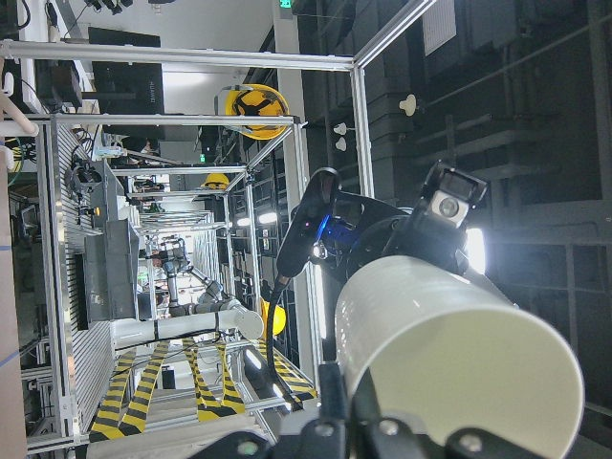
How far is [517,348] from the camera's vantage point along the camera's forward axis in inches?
6.21

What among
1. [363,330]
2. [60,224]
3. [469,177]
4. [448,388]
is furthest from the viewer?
[60,224]

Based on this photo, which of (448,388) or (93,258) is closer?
(448,388)

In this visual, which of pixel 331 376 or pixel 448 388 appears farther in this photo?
pixel 448 388

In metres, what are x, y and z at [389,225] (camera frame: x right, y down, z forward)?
(0.052, -0.004, 0.287)

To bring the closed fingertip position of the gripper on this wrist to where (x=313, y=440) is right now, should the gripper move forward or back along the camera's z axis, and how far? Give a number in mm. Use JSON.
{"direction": "back", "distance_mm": 52}

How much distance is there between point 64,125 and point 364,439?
1.892 m

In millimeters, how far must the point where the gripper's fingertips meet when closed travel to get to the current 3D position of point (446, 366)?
54

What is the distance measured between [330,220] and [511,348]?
186 millimetres

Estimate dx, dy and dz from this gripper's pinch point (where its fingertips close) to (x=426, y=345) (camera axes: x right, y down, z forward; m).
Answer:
(0.039, -0.007, 0.034)

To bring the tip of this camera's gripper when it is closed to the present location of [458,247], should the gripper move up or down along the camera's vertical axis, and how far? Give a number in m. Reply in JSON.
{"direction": "up", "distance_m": 0.050}

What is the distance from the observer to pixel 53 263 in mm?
1523

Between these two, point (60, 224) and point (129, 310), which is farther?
point (129, 310)

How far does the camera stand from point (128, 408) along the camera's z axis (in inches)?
68.46

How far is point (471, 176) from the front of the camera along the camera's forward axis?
24.5cm

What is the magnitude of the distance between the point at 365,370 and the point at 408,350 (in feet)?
0.193

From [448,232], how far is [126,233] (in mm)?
1722

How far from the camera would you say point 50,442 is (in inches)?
58.47

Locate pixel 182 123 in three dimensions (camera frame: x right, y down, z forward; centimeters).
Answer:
(-48.2, -41.0, 169.0)

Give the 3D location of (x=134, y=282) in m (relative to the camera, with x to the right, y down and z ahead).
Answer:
(-0.688, 0.202, 1.750)

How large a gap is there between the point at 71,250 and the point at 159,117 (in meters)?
0.606

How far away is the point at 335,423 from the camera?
0.117 metres

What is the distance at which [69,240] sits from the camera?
1682 millimetres

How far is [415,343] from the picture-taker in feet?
0.644

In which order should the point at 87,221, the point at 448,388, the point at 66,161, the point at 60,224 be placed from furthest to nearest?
the point at 87,221 > the point at 66,161 > the point at 60,224 > the point at 448,388

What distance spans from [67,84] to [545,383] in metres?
1.942

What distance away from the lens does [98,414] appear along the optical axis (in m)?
1.693
